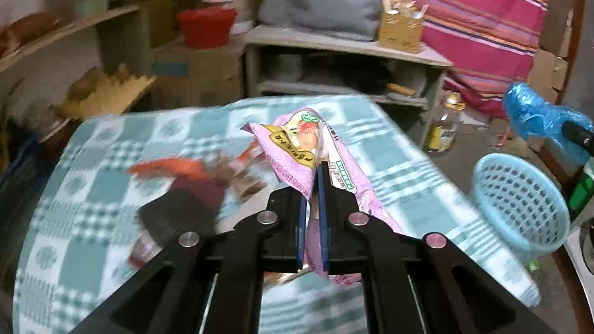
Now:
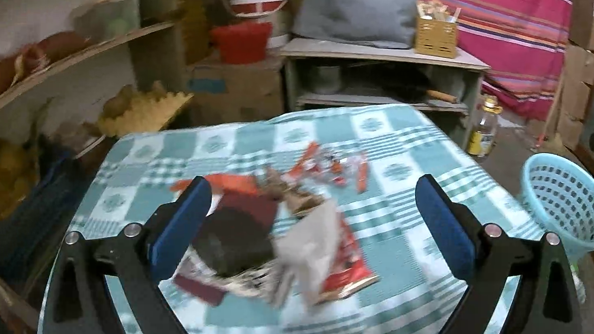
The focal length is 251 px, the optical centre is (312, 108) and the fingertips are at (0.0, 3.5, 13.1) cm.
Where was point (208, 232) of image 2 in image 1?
[158, 214]
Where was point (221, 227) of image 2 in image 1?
[169, 209]
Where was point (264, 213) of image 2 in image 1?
[212, 197]
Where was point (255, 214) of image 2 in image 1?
[203, 197]
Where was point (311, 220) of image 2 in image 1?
[250, 205]
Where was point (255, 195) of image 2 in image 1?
[205, 179]
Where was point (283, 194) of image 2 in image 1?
[230, 179]
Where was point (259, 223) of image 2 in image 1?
[206, 207]
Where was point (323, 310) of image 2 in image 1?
[262, 294]
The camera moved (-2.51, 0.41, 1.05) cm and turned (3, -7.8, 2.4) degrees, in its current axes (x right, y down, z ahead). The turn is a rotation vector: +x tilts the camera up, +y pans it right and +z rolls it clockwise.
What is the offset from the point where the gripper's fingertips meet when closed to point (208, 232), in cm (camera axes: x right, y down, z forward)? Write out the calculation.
Same point in image 1: (158, 214)
Lens distortion: too large to triangulate
Depth: about 20.2 cm
Right of the camera: about -9.9 cm
Down from the camera: about 11.8 cm
From the fingertips = (right, down, depth) - fingertips = (-9.9, 11.8, 20.2) - (0.0, 3.5, 13.1) = (-9.9, 8.3, 7.1) cm
If I closed now, would that point be between the fingertips? no
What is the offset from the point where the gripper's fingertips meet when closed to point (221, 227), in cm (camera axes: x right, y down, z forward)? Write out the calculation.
Same point in image 1: (169, 209)
Lens distortion: too large to triangulate
Depth: about 20.7 cm
Right of the camera: about -8.6 cm
Down from the camera: about 11.3 cm
From the fingertips = (right, down, depth) - fingertips = (-8.6, 11.3, 20.7) - (0.0, 3.5, 13.1) = (-8.6, 7.8, 7.6) cm
If I closed now, would that point be between the fingertips? no
